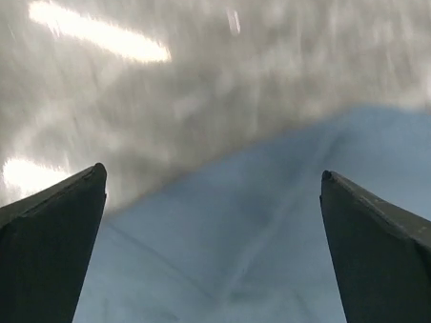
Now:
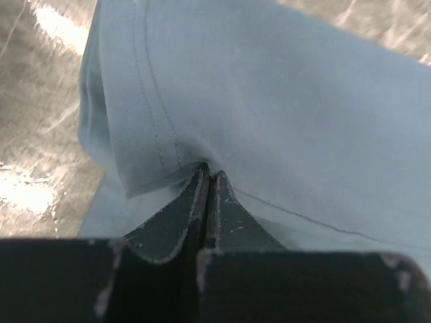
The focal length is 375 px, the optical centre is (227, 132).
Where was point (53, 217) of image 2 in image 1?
hidden
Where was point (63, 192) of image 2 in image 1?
hidden
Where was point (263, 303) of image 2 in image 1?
on the gripper
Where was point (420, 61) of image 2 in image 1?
[373, 35]
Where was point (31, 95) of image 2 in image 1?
out of view
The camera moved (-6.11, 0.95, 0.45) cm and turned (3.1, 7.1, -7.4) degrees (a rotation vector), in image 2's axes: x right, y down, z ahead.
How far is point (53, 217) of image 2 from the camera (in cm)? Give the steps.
Match in image 1: hidden, so can't triangulate
Depth ≈ 19.9 cm
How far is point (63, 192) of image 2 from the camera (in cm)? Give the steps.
Match in image 1: hidden, so can't triangulate
Depth ≈ 19.9 cm
